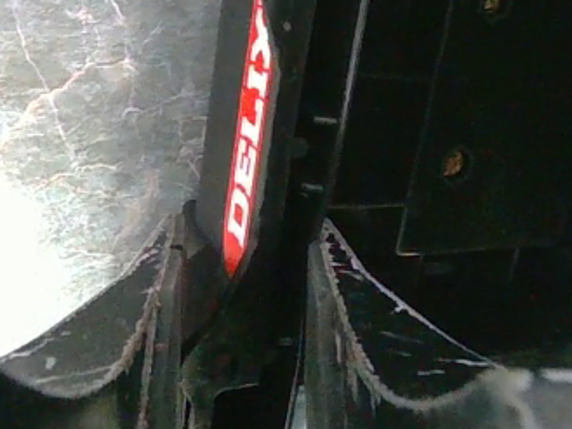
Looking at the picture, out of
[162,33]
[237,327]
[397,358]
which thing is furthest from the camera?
[162,33]

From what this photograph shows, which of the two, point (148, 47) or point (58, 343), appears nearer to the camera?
point (58, 343)

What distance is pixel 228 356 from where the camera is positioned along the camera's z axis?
13.5cm

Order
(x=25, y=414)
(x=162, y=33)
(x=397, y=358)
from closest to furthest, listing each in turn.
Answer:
(x=25, y=414), (x=397, y=358), (x=162, y=33)

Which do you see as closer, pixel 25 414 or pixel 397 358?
pixel 25 414

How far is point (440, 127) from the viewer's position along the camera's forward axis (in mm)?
233

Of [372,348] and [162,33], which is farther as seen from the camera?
[162,33]

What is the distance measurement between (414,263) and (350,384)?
0.18m

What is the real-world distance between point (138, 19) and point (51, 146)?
0.155ft

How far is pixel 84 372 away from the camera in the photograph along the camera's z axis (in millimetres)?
71

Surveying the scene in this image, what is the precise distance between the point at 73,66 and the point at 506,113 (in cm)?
14.9

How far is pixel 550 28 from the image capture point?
234mm

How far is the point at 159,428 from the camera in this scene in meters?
0.09

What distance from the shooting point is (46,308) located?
0.745 ft

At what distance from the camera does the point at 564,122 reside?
253 mm

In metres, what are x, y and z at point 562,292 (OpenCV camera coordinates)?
(0.107, 0.030, 0.272)

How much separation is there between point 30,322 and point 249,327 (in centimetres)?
12.1

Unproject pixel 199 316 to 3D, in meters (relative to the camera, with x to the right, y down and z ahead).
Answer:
(-0.017, 0.020, 0.135)

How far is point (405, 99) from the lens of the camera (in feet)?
0.73

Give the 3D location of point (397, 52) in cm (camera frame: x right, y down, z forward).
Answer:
(3.5, -5.2, 21.5)

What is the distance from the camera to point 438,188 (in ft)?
0.80

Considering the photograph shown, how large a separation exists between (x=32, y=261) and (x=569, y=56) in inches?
7.77

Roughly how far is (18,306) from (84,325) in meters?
0.15
